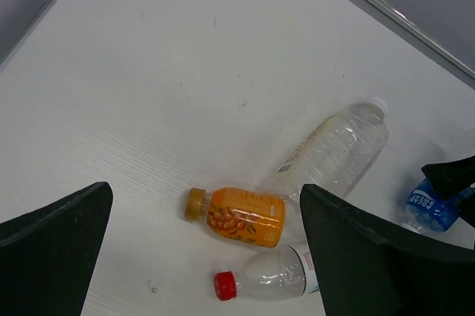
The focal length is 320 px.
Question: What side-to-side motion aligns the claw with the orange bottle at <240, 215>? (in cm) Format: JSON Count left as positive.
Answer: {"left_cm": -3.1}

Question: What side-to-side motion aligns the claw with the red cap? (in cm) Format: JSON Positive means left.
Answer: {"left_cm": -1.2}

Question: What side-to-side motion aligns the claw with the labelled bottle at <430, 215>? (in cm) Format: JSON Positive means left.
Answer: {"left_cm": -30.6}

